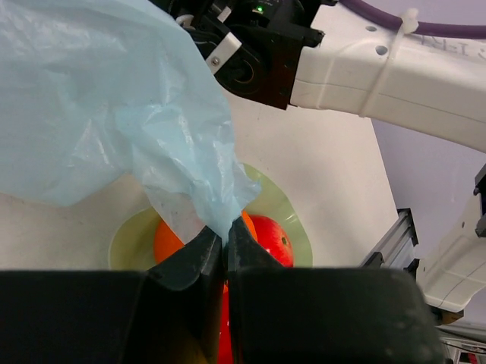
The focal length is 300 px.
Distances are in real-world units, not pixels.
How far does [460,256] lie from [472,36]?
0.781 feet

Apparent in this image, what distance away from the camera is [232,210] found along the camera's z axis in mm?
117

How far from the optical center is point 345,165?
55.1 cm

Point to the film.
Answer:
[114, 113]

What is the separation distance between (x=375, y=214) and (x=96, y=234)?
21.11 inches

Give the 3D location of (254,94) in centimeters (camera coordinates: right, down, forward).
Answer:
(1.1, -6.5, 20.8)

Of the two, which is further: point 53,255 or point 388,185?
point 388,185

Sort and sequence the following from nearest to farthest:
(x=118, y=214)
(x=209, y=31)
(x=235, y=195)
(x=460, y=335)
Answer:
(x=235, y=195) → (x=209, y=31) → (x=118, y=214) → (x=460, y=335)

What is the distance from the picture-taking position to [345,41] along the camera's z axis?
0.579ft

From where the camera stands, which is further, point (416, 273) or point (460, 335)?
point (460, 335)

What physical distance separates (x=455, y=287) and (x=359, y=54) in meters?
0.335

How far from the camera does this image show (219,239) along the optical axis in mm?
109

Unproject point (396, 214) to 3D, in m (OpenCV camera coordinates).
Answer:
(0.364, 0.063, 0.683)

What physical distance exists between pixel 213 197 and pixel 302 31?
4.99 inches

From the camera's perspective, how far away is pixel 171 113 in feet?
0.415

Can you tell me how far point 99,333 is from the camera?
0.030 metres

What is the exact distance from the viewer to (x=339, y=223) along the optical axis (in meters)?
0.499

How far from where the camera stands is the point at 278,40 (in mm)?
178
